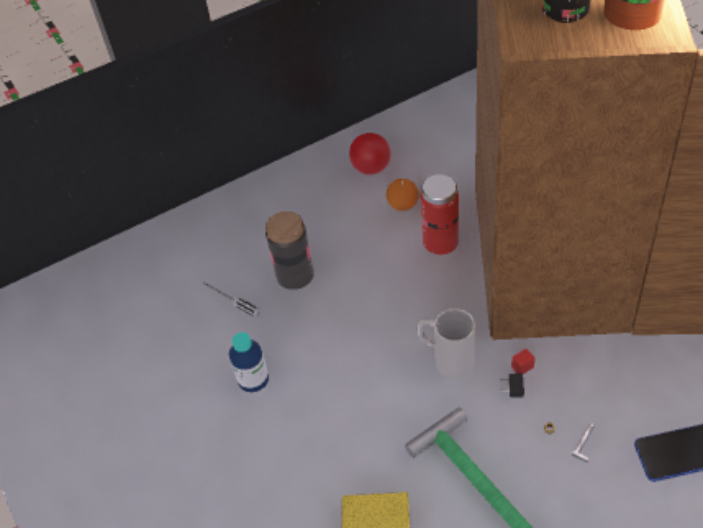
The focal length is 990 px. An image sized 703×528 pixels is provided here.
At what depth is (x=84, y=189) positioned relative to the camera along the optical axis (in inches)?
71.83

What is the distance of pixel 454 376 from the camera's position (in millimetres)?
1656

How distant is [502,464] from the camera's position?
1.550 m

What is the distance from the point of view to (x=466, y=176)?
1.957m

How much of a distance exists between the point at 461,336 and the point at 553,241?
26.3cm

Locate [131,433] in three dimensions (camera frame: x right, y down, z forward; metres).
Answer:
(-0.362, 0.281, 1.651)

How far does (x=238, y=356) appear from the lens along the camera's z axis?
1.614 m

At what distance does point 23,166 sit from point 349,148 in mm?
602

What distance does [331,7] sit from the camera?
1843 millimetres

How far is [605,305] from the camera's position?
5.335 feet

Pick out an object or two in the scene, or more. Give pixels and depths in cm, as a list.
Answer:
- phone (689, 450): 152.6 cm
- jar (439, 213): 174.1 cm
- bottle (248, 363): 161.7 cm

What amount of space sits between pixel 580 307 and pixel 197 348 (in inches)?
26.34

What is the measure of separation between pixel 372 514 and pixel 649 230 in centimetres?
60.3

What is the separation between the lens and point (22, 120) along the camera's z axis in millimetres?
1666

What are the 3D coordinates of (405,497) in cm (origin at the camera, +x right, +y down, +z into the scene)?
(8.3, 35.8, 149.6)
